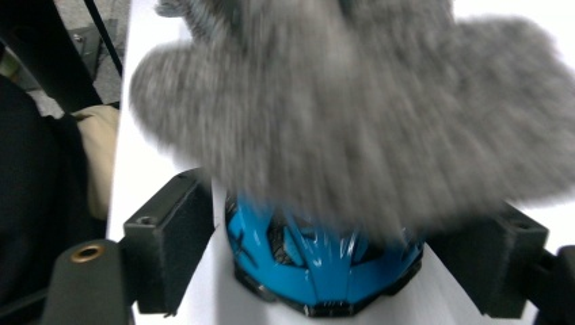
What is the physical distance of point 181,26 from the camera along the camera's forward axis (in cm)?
17.7

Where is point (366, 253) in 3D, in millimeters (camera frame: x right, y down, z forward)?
(20, 24, 75)

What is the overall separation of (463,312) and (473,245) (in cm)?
4.3

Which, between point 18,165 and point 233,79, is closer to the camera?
point 233,79

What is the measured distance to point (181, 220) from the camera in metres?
0.072

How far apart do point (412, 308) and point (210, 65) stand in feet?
0.330

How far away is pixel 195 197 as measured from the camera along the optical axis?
0.265 feet

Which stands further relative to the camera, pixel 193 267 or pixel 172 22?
pixel 172 22

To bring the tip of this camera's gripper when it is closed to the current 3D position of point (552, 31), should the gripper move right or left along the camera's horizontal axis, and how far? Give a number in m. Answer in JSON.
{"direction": "right", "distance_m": 0.134}

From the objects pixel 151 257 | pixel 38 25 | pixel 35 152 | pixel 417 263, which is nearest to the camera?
pixel 151 257

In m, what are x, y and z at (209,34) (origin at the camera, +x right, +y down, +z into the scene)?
(-0.020, -0.033, 0.076)

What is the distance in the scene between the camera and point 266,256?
0.251 feet

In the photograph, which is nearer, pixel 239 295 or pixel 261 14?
pixel 261 14

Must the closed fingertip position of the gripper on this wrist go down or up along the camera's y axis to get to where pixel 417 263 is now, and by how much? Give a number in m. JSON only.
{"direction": "down", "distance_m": 0.023}

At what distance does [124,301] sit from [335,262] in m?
0.047

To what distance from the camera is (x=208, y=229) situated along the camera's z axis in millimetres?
90

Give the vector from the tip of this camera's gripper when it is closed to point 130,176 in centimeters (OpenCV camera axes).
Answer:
(-7.9, 0.0, 1.9)

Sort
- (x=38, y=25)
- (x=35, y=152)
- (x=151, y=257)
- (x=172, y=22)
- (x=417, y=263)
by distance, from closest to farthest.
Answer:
1. (x=151, y=257)
2. (x=417, y=263)
3. (x=172, y=22)
4. (x=35, y=152)
5. (x=38, y=25)

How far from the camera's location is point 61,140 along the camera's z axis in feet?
0.811

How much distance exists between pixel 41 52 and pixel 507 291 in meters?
0.471

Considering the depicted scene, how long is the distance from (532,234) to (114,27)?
151.0 centimetres

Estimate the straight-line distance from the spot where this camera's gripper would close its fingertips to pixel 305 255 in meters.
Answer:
0.042

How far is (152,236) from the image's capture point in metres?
0.064

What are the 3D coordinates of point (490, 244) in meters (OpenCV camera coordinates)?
(0.047, 0.019, 0.067)

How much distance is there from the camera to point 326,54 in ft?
0.213

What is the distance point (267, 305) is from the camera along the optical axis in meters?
0.104

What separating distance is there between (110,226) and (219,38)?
79mm
